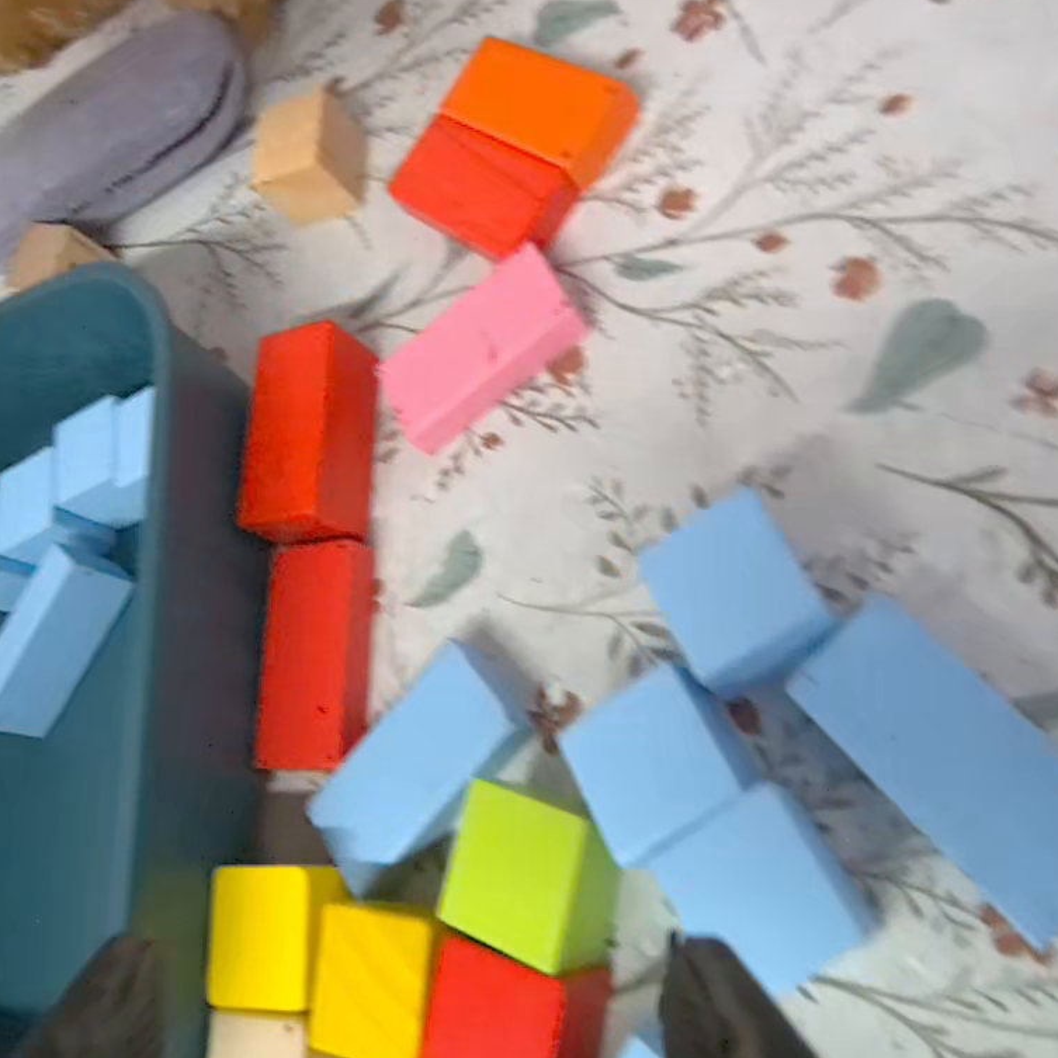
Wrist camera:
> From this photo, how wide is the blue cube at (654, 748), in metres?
Approximately 0.035 m
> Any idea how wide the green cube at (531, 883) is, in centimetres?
Approximately 3.8 cm
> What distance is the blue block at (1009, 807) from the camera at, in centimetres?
Approximately 17.8 cm
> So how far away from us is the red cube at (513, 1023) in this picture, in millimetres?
Approximately 198 mm
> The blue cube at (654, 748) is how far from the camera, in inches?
Approximately 7.9 in
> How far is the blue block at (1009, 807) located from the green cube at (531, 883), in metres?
Approximately 0.094 m
